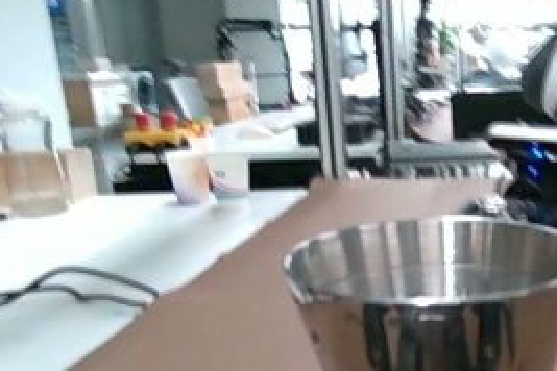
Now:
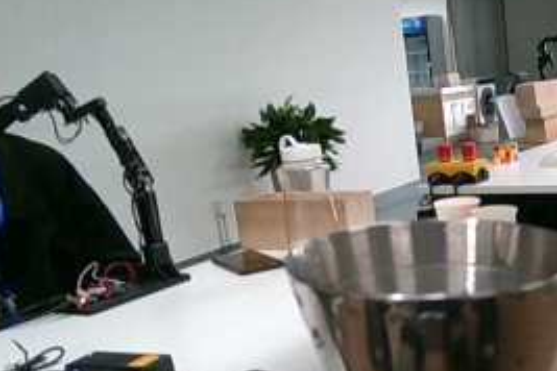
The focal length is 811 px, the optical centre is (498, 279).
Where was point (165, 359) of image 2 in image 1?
out of view
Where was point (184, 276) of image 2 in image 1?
out of view
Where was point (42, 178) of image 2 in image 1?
out of view
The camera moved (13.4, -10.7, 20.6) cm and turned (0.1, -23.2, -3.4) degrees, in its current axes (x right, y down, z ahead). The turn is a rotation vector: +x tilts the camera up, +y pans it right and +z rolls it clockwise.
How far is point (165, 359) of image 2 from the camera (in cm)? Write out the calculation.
In image 1: out of view, so can't triangulate
Depth by eye ≈ 83.9 cm
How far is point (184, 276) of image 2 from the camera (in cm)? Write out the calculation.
In image 1: out of view, so can't triangulate
Depth by eye ≈ 131.1 cm
